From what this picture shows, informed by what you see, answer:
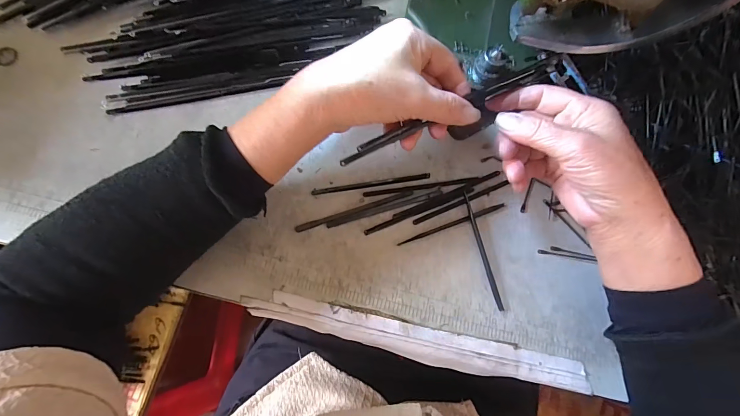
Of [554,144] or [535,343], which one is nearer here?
[554,144]

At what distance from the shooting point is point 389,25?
9.08 inches

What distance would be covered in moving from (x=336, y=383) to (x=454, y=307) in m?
0.152

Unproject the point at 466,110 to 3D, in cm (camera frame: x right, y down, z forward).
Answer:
(6.7, -6.8, 25.0)

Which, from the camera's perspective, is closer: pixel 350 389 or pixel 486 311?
pixel 486 311

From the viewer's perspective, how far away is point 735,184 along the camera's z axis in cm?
28.8

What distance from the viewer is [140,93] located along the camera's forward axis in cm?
30.5

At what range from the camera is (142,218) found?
0.663 feet

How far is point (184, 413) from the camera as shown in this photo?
64.1 cm

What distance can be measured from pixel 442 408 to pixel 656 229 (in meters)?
0.254

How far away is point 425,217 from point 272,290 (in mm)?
134

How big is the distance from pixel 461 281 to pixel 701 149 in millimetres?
223

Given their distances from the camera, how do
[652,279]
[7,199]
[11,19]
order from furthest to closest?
[11,19] > [7,199] > [652,279]

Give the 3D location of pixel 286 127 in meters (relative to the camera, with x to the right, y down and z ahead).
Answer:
(-0.048, -0.046, 0.206)

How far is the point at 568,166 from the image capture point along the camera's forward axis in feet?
0.772

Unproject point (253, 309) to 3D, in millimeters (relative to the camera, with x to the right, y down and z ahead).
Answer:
(-88, 77, 271)

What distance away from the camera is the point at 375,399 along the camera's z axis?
1.114ft

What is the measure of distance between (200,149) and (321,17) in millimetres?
190

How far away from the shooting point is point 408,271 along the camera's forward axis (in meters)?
0.284

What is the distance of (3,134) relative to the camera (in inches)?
11.37

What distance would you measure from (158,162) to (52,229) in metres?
0.066

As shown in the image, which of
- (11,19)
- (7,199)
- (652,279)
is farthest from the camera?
(11,19)

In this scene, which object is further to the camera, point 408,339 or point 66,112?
point 66,112
